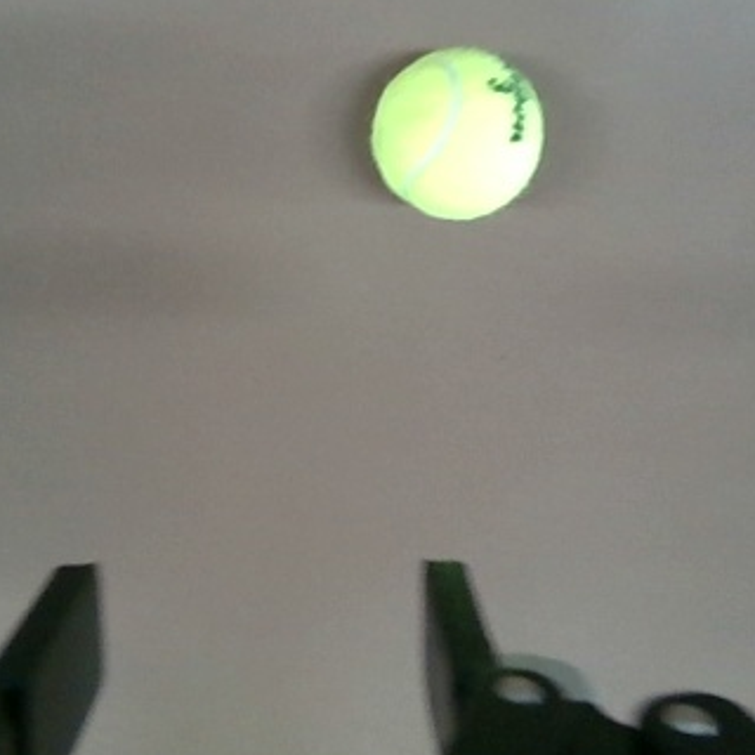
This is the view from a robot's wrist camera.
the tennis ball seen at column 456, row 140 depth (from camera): 0.350 m
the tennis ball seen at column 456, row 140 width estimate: 0.067 m
